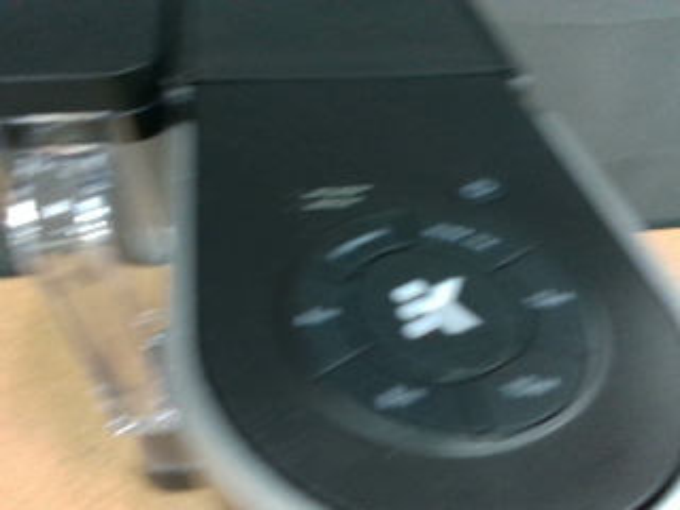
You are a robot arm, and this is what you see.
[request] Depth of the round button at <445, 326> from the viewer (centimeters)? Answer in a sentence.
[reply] The z-distance from the camera to the round button at <445, 326> is 14.0 cm.
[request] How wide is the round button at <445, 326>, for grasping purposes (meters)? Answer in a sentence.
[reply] The span of the round button at <445, 326> from edge to edge is 0.036 m.
